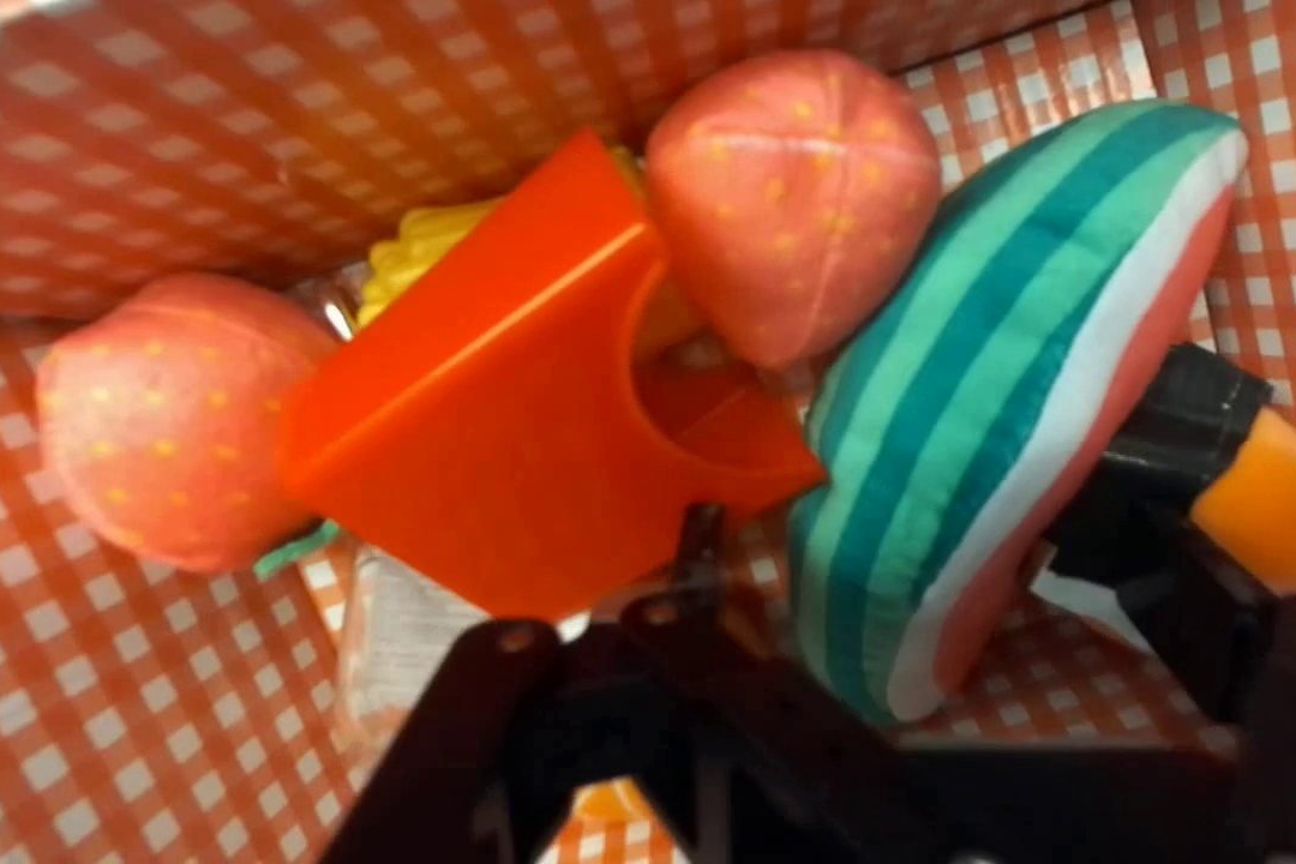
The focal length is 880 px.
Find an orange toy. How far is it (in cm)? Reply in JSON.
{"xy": [166, 379], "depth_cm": 14.1}
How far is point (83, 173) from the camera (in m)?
0.122
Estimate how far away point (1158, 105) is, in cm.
15.4
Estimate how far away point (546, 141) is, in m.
0.159
